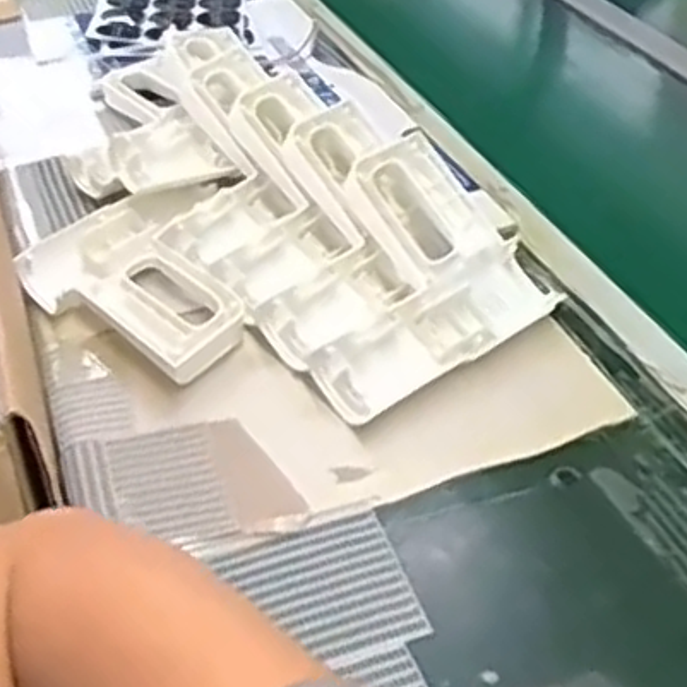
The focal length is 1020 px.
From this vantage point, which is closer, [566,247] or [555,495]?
[555,495]

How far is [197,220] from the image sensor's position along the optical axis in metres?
0.846

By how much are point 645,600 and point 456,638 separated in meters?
0.118

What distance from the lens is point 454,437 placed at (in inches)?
28.05

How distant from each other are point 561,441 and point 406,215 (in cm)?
22.5

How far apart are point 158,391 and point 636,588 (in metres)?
0.335

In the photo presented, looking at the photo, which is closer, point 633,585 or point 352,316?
point 633,585

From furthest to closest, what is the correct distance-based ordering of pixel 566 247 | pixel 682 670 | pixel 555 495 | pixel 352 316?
1. pixel 566 247
2. pixel 352 316
3. pixel 555 495
4. pixel 682 670

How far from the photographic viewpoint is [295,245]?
0.827 metres

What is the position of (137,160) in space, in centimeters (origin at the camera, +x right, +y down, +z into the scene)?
(-17.8, -15.8, 86.2)

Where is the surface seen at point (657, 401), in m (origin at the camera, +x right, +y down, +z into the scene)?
(0.215, 0.037, 0.747)

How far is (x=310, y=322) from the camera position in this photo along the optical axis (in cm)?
78.5

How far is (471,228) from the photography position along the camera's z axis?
2.675 feet

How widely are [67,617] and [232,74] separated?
0.725 metres

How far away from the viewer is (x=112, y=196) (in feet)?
2.882

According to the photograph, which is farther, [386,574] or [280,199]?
[280,199]

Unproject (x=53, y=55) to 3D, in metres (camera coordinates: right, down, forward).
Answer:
(-0.330, -0.327, 1.112)

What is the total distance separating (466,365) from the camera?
755 mm

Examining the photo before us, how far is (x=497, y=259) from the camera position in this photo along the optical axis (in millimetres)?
811

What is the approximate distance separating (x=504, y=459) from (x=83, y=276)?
35.4 centimetres

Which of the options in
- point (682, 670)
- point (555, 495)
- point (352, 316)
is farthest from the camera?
point (352, 316)

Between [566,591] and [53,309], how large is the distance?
1.346 ft

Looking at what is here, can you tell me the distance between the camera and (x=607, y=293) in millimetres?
845
